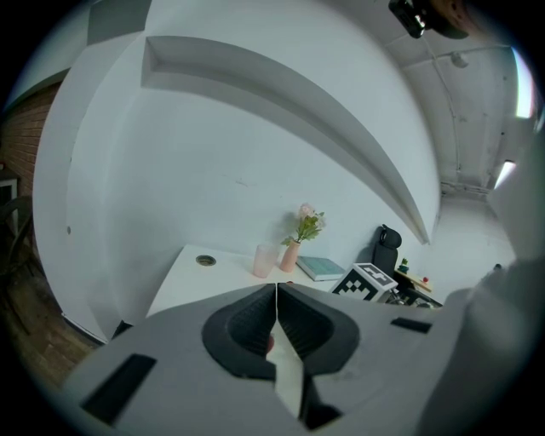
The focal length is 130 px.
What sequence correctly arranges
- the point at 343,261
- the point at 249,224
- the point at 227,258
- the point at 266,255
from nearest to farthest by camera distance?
the point at 266,255
the point at 227,258
the point at 249,224
the point at 343,261

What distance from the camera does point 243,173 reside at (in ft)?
1.562

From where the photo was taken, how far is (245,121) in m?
0.430

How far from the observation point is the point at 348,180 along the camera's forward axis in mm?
670

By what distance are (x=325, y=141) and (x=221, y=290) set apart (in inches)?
29.55

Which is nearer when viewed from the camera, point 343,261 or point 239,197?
point 239,197

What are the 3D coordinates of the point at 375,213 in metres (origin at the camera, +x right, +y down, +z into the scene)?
(0.782, -0.036, 0.838)

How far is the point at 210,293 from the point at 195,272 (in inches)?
3.54

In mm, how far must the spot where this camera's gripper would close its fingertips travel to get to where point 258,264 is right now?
311

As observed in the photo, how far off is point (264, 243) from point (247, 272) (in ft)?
0.568

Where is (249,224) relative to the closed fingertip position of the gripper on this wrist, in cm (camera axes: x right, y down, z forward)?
(-10.6, -2.7, 41.8)

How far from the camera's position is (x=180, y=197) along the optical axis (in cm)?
41.4

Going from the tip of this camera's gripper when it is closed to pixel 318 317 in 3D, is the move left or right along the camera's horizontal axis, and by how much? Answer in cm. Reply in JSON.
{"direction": "right", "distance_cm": 1.7}

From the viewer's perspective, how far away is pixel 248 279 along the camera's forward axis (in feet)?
1.242

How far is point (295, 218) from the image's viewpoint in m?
0.597

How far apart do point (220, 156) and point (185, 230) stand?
0.316m

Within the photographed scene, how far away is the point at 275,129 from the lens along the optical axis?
0.475 m

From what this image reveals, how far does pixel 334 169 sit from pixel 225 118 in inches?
22.17

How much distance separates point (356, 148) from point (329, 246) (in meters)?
0.611

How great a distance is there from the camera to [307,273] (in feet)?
1.719

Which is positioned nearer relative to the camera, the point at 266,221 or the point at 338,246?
the point at 266,221

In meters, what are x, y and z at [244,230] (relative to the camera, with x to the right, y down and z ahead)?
(-0.119, 0.051, 0.526)

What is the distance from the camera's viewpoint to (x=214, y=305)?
0.217ft

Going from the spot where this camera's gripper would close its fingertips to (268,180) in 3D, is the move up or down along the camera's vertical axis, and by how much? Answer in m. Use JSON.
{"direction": "up", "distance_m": 0.207}

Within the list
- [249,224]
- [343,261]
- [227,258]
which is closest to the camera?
[227,258]

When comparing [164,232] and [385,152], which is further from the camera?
[385,152]

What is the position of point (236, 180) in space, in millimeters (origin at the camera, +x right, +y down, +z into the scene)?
(-143, -143, 473)
